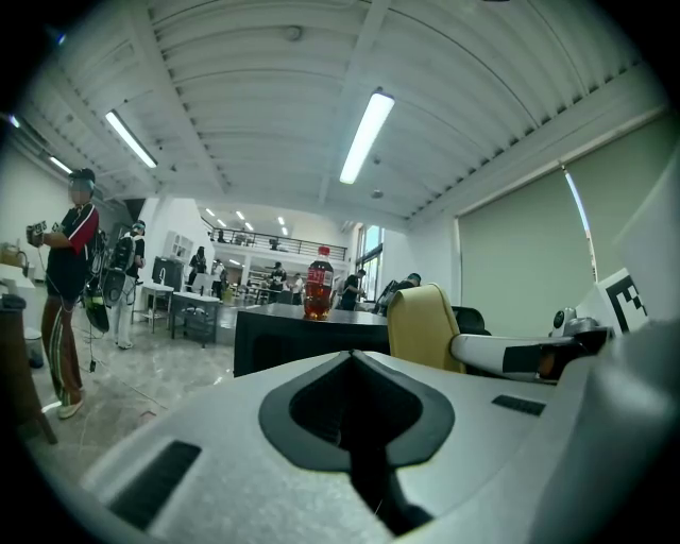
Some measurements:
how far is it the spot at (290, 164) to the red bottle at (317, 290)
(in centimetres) Approximately 236.6 cm
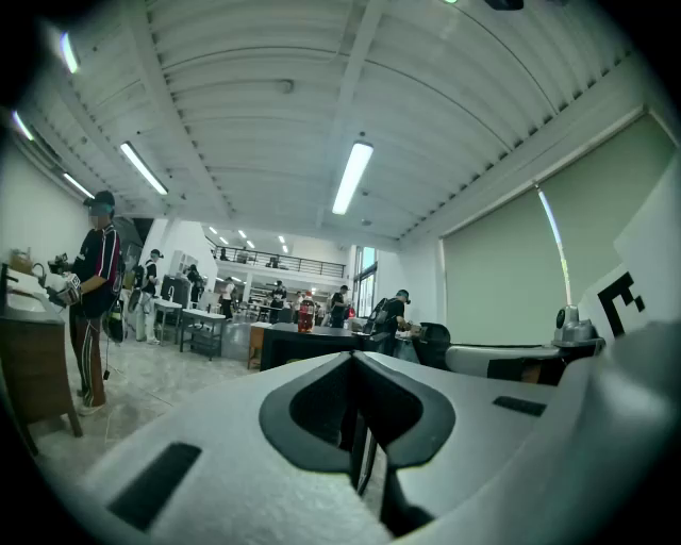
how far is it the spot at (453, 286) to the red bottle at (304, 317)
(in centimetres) Approximately 249.7 cm
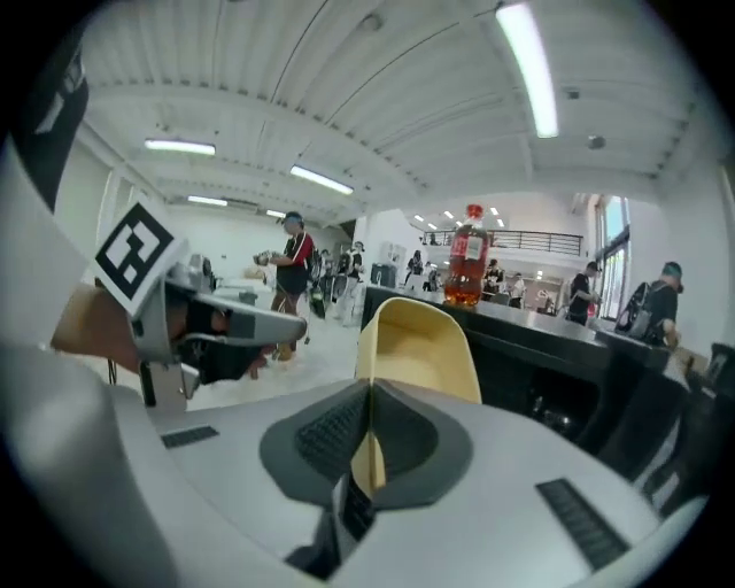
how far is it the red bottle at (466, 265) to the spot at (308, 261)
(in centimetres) Approximately 174.8 cm
